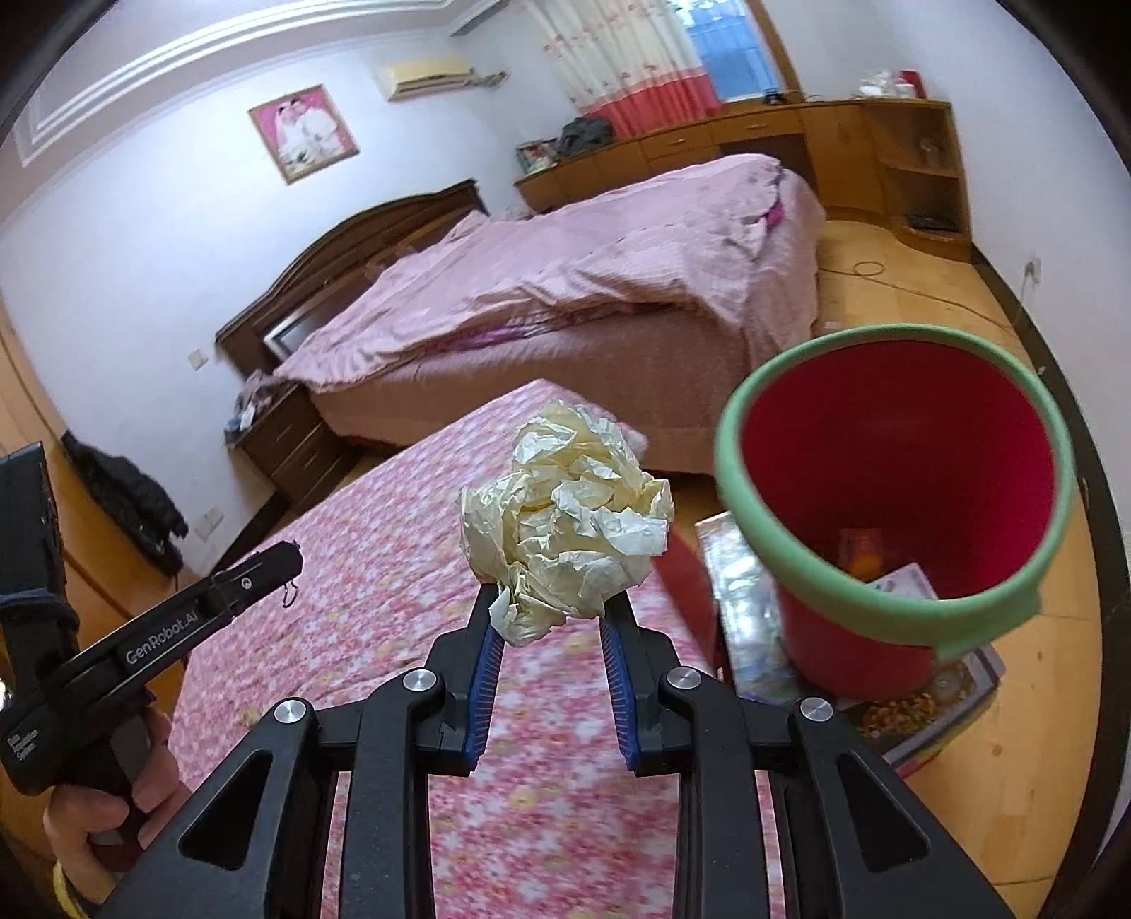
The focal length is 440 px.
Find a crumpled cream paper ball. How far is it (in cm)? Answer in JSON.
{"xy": [566, 524], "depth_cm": 11.0}
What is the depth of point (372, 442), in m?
1.742
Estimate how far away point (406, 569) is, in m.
0.325
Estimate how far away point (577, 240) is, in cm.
122.7
